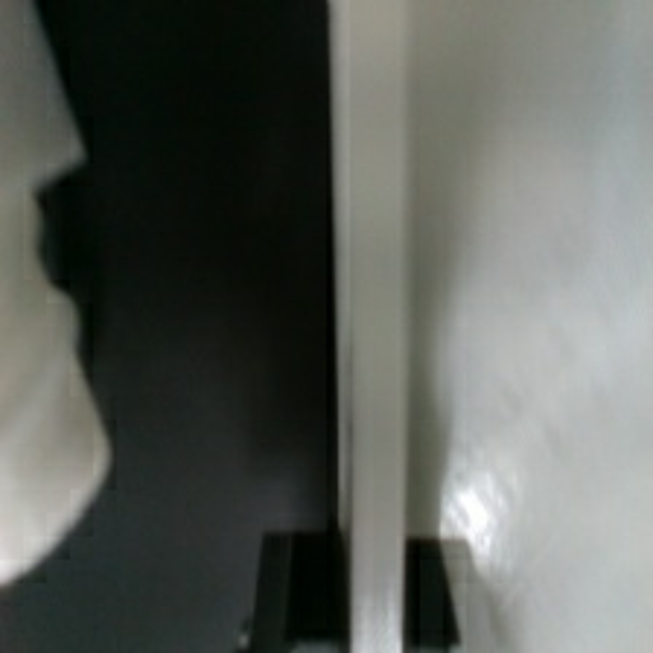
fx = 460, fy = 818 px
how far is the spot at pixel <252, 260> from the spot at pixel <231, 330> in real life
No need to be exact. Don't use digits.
One centimetre
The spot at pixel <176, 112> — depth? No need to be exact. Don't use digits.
Eight centimetres
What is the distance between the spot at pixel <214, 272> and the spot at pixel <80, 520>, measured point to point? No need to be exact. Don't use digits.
Four centimetres
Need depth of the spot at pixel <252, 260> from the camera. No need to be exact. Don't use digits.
Eight centimetres
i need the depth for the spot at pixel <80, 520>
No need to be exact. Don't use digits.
Nine centimetres
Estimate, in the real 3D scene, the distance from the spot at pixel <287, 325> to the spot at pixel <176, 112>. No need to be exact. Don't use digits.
Three centimetres
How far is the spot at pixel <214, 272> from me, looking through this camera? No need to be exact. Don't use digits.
Nine centimetres
